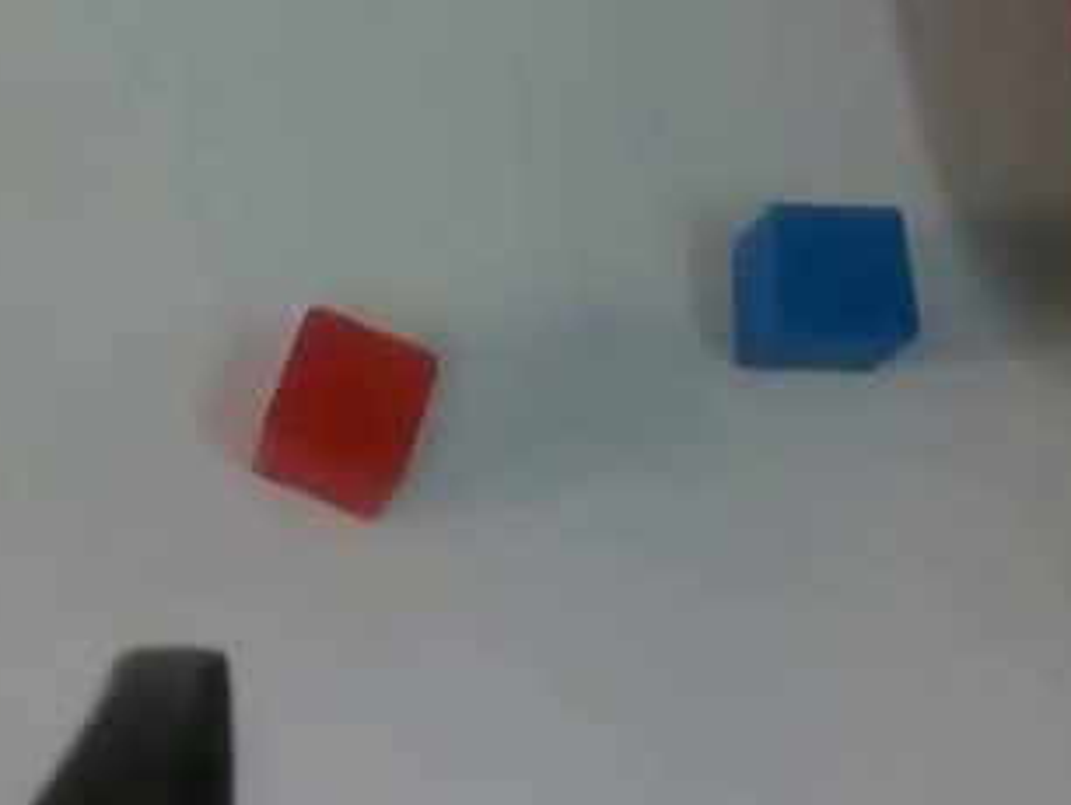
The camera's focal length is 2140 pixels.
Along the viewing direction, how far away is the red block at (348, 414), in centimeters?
Roughly 42.0 cm
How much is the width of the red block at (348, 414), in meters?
Roughly 0.029 m
